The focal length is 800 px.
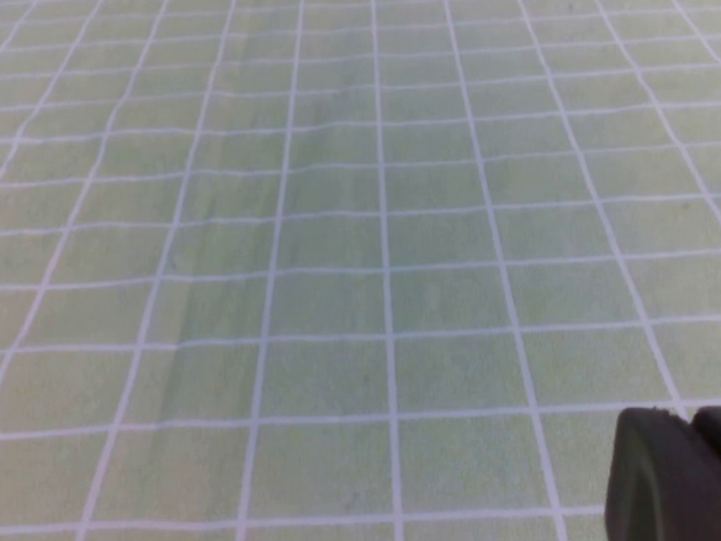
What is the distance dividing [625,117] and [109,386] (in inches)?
13.07

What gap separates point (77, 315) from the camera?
0.35m

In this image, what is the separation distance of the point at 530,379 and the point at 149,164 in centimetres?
24.0

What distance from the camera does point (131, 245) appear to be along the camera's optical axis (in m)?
0.39

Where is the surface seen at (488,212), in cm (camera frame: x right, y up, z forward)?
(6.6, 3.0, 41.1)

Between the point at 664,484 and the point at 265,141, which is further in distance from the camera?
the point at 265,141

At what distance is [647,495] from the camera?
9.7 centimetres

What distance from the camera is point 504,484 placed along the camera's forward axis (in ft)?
0.93

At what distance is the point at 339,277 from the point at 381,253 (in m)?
0.03

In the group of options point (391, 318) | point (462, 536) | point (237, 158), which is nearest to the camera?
point (462, 536)

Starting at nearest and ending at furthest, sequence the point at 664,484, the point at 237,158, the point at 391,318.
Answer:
the point at 664,484 < the point at 391,318 < the point at 237,158

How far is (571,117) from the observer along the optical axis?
0.48 m

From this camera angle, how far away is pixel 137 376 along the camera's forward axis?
0.33 metres

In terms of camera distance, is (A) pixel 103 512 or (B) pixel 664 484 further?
(A) pixel 103 512

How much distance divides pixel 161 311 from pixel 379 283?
96 mm

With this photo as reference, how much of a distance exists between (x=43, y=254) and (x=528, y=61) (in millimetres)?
333

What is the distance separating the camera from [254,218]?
40.1 centimetres

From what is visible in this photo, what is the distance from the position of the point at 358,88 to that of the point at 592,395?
264mm

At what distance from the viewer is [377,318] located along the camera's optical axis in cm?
35.0

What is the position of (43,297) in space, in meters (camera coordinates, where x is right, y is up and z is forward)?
(-0.143, -0.012, 0.366)

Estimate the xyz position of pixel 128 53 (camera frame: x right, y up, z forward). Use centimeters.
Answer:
(-15.5, 14.5, 54.7)

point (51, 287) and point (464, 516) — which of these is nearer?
point (464, 516)

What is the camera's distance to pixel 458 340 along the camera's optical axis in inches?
13.32
